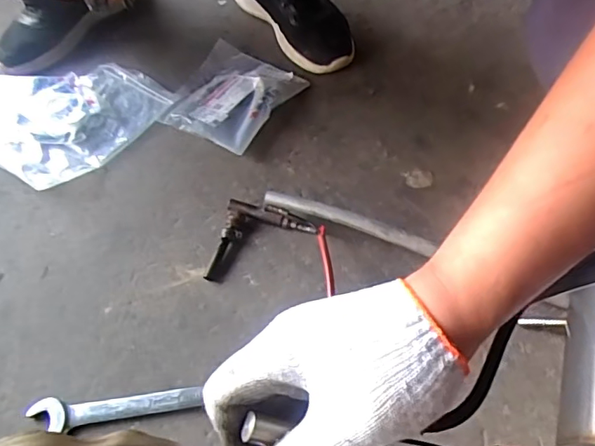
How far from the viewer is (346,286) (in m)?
0.57

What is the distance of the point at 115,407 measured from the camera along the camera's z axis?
51.4 centimetres

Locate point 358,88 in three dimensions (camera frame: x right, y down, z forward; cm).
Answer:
(8.8, -19.3, 74.9)

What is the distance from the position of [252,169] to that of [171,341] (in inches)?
9.44

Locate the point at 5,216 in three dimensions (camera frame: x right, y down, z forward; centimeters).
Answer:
(-37.3, -0.9, 67.3)

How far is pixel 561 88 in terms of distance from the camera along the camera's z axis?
0.927 ft

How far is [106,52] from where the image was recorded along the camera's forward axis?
33.88 inches

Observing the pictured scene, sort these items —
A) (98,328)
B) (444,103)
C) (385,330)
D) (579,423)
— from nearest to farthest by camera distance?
1. (385,330)
2. (579,423)
3. (98,328)
4. (444,103)

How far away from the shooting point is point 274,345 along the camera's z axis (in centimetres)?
27.8

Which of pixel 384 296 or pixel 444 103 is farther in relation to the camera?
pixel 444 103

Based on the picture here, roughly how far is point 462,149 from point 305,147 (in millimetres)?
199

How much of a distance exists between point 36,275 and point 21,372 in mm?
118

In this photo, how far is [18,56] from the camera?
836 mm

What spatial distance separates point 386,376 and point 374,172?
43.7 cm

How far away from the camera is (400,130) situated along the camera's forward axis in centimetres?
69.6

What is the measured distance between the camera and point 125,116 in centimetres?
75.3

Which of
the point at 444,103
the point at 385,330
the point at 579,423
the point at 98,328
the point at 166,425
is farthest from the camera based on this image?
the point at 444,103

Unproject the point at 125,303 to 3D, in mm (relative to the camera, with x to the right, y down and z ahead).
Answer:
(-190, 89, 583)

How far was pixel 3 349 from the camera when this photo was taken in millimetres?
566

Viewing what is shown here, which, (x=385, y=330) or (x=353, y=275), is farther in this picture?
(x=353, y=275)

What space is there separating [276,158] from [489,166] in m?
0.26

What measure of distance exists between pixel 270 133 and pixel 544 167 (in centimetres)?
47.0
